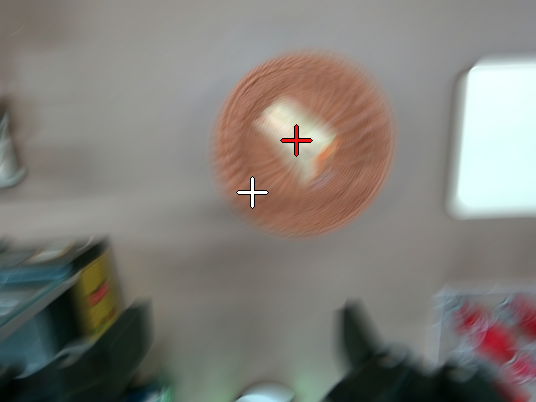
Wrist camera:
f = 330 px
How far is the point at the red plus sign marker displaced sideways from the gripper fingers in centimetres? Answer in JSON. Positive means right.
{"right_cm": 5.3}
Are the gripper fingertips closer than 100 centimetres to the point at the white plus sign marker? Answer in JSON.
{"estimate": true}
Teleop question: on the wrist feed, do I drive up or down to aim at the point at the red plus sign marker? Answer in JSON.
{"estimate": "up"}
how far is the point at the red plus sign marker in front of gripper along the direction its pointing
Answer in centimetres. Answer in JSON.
{"estimate_cm": 32.8}
